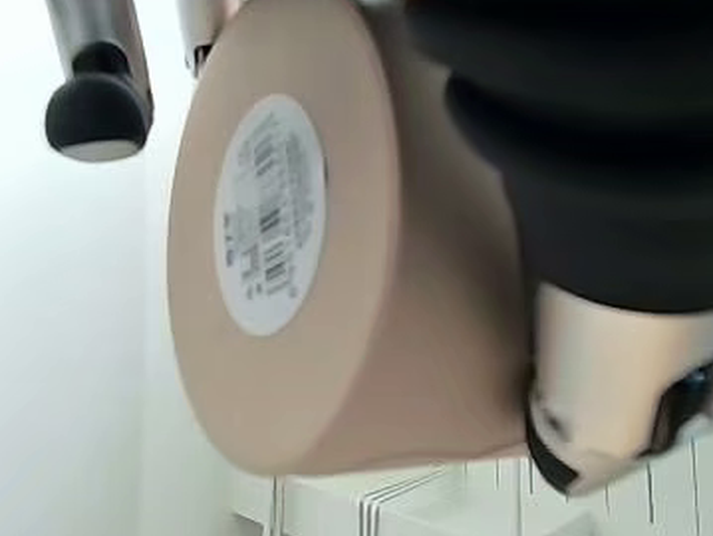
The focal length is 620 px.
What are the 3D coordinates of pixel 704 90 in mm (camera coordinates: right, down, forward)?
(27, -14, 49)

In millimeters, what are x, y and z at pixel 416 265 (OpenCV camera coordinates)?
(7, -1, 79)

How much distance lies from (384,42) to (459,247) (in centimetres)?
2.9

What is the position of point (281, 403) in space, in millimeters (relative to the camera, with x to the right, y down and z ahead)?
(-12, 21, 96)

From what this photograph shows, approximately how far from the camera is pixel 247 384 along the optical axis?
0.10m

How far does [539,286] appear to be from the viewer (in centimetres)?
7.6

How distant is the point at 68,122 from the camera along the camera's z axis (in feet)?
0.42

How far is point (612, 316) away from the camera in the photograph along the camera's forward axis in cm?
7.2

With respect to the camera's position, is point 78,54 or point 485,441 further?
point 78,54

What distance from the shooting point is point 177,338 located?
130 mm

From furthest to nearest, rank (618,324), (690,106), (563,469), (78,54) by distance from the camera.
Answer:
(78,54) → (563,469) → (618,324) → (690,106)

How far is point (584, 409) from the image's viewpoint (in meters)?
0.08

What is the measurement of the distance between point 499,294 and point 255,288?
40 millimetres

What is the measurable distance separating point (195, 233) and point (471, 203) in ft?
0.21

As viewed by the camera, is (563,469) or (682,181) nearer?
(682,181)

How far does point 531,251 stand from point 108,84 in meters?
0.10

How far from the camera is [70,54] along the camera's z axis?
13.1cm

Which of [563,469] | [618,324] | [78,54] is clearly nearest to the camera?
[618,324]

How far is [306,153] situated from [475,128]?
0.111ft

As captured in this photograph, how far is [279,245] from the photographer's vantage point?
96 mm

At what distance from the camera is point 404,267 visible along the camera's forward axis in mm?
78

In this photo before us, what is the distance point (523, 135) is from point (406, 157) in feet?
0.06
